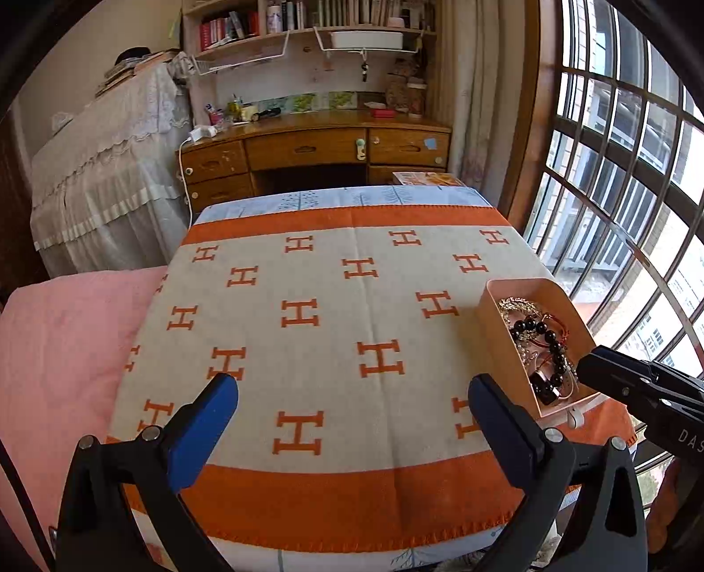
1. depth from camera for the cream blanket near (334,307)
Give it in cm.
Approximately 33.8 centimetres
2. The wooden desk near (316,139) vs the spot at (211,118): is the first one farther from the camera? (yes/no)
No
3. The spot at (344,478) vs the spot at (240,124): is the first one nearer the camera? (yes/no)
Yes
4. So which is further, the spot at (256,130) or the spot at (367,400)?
The spot at (256,130)
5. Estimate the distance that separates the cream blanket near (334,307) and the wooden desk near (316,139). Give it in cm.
Approximately 87.5 centimetres
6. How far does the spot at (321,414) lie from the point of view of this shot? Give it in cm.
Approximately 23.9 centimetres
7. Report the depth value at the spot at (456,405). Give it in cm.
Approximately 24.0 centimetres
